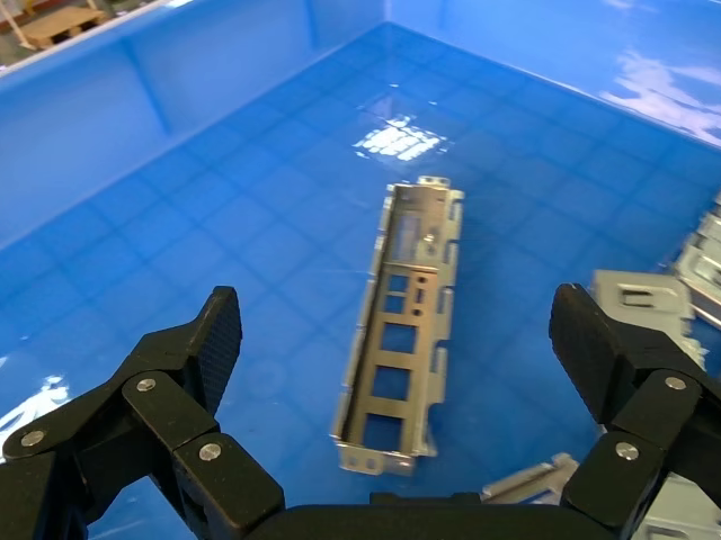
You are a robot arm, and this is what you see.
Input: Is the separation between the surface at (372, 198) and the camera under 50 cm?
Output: yes
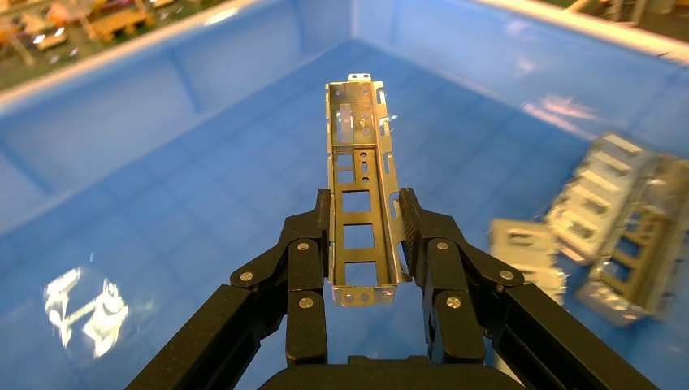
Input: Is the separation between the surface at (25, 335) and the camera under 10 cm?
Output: no
